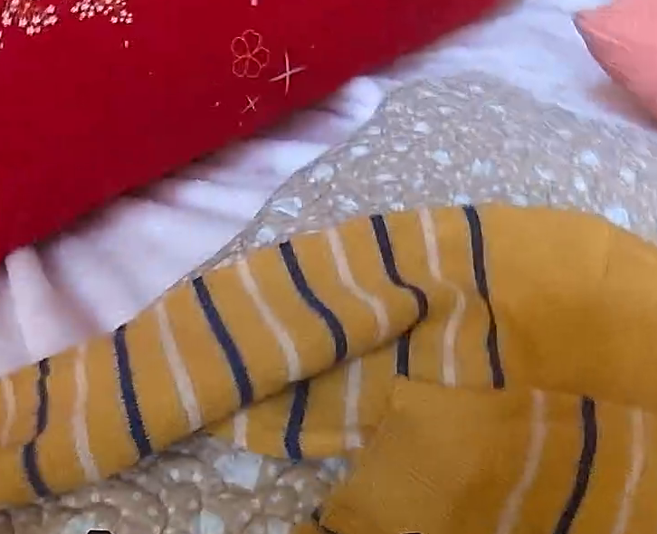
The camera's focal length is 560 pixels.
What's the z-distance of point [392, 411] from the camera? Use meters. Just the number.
0.19
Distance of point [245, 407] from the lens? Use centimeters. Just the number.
20
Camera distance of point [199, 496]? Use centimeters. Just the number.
18
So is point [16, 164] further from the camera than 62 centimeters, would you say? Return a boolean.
False
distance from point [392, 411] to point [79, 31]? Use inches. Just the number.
11
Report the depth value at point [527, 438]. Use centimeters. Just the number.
18
